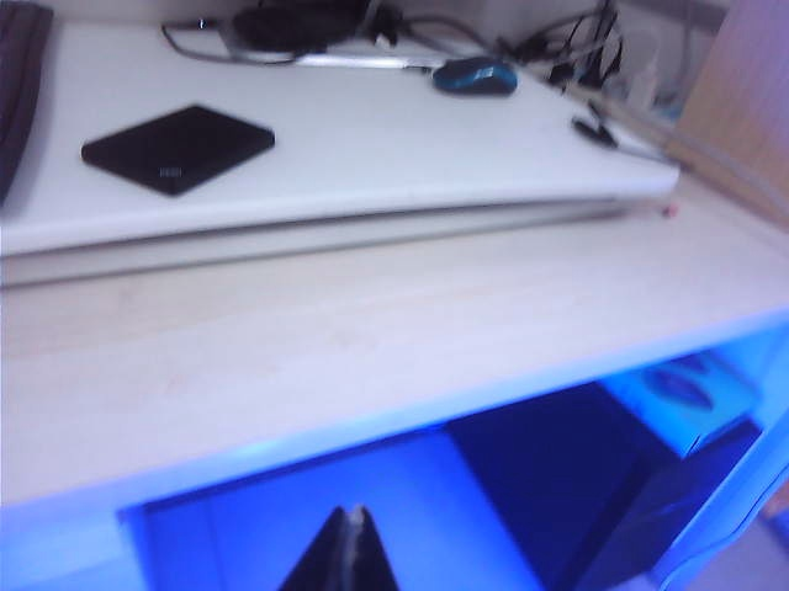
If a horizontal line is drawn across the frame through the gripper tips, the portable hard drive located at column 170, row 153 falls above it.
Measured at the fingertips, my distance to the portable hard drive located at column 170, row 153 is 37.1 centimeters.
